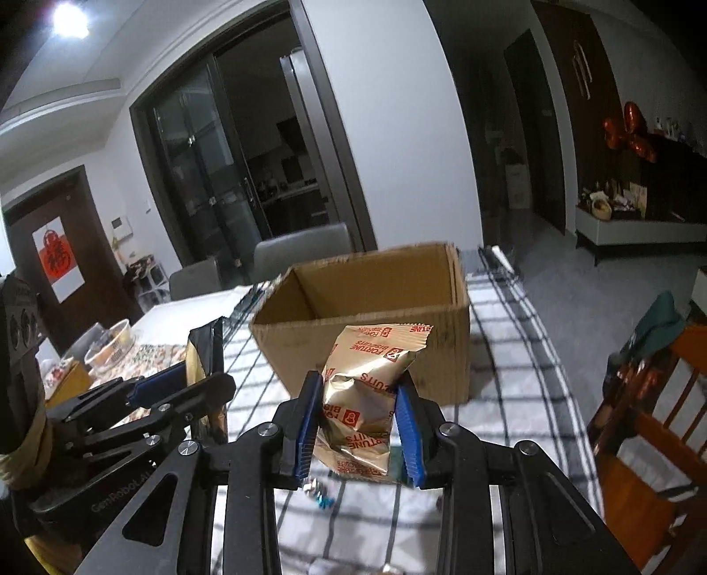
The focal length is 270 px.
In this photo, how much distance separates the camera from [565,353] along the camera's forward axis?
41.73 inches

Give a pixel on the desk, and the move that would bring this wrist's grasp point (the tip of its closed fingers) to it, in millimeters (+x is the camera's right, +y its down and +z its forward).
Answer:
(530, 354), offset (239, 32, 192)

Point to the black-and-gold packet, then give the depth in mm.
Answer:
(201, 354), 150 mm

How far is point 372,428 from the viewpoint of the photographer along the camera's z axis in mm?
106

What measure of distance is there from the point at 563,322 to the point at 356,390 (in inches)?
63.41

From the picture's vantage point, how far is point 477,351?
1.186 feet

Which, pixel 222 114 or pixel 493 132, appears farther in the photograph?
pixel 493 132

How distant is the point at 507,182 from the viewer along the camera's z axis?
2.691 m

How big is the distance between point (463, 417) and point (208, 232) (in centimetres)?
206.6

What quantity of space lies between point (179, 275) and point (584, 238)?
2.801 meters

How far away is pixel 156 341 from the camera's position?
0.717 metres

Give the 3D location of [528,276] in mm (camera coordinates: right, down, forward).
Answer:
(1224, -202, 1673)

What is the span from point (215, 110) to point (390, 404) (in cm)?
195.4

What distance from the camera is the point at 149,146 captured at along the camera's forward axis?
53.10 inches

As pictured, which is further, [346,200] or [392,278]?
[346,200]

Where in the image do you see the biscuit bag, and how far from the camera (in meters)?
(366,398), 0.105 meters

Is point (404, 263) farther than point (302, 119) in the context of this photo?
No

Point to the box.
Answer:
[446,274]

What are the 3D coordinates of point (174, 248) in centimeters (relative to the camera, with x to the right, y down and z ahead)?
(-144.8, -44.7, 177.6)

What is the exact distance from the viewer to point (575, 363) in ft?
3.236

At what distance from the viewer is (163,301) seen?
1.870 metres
